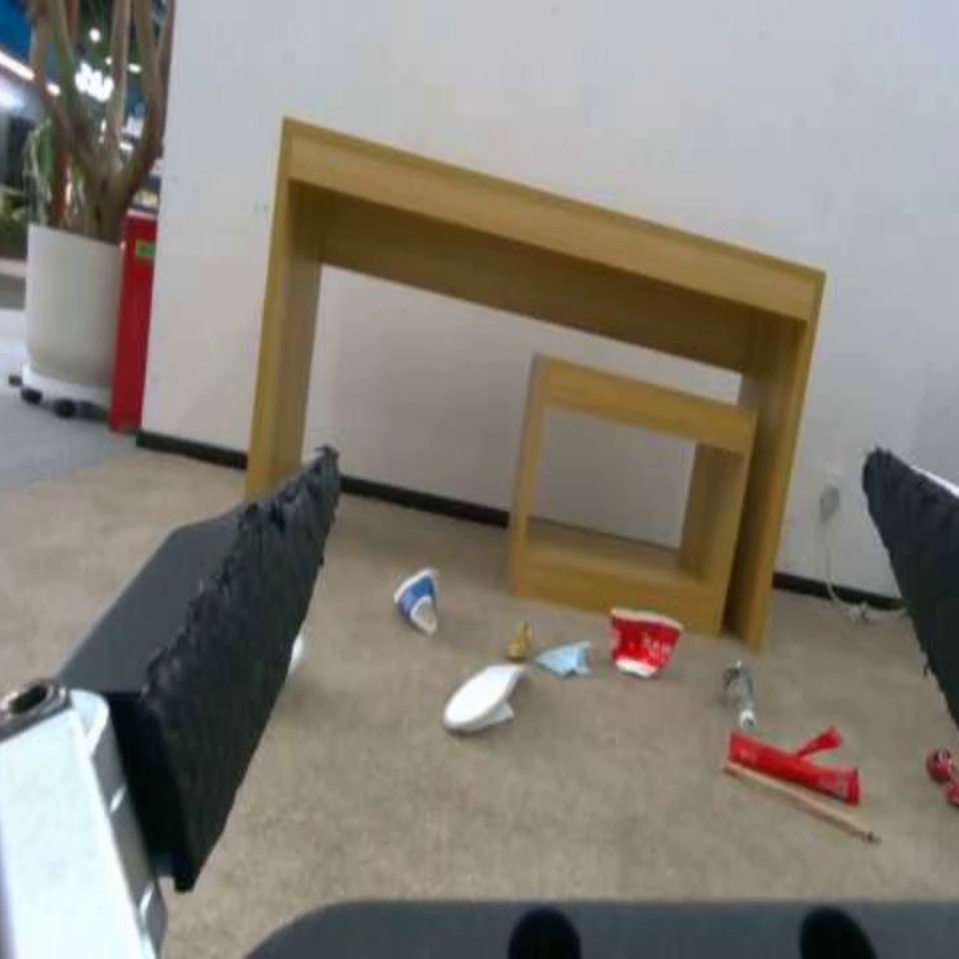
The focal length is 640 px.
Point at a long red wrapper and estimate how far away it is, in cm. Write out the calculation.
Location: (753, 754)
Edges: (729, 745), (859, 789)
Apparent size = √((859 − 729)² + (789 − 745)²) = 137 px
Actual size ≈ 22.4 cm
Distance from the camera = focal length × actual size / apparent size = 640 × 22.4 / 137 = 104.6 cm
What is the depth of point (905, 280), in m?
2.244
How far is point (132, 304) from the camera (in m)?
2.140
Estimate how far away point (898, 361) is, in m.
2.275
